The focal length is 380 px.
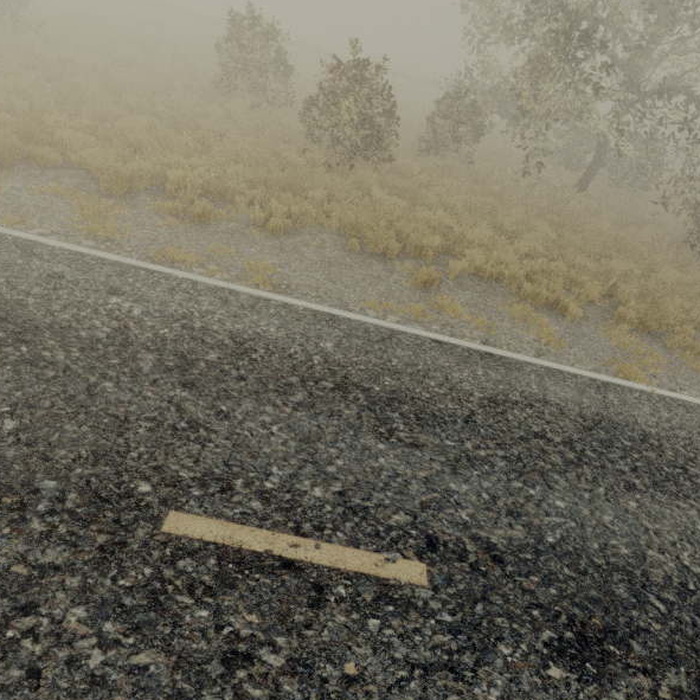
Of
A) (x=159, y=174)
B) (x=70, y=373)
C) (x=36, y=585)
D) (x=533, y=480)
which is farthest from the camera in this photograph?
(x=159, y=174)

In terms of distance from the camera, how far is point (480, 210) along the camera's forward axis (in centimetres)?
1093

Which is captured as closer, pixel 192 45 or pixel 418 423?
pixel 418 423

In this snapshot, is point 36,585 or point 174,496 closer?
point 36,585

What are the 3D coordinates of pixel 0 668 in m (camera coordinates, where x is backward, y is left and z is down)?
(-2.29, 2.13, 1.94)

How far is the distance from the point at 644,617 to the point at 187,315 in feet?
19.1

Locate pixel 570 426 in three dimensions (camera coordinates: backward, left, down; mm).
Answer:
(-5134, -2951, 1030)

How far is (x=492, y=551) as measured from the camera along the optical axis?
355 cm

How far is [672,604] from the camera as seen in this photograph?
11.7ft

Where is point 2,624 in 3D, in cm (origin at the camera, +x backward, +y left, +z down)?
(-243, 224, 177)

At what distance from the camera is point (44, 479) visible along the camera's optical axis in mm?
3109

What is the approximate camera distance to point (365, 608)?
9.74ft

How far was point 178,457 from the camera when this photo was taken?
3515mm

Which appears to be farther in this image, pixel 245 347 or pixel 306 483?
pixel 245 347

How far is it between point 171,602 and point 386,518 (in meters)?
1.84

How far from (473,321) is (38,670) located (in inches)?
267

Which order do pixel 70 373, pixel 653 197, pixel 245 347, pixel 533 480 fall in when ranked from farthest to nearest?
pixel 653 197 → pixel 245 347 → pixel 533 480 → pixel 70 373

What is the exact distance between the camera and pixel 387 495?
147 inches

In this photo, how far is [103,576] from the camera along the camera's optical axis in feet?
8.96

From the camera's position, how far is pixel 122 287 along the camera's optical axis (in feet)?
17.1

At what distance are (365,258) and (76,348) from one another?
5.36m

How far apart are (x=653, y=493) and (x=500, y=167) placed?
1378 cm

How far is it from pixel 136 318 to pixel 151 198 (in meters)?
4.26
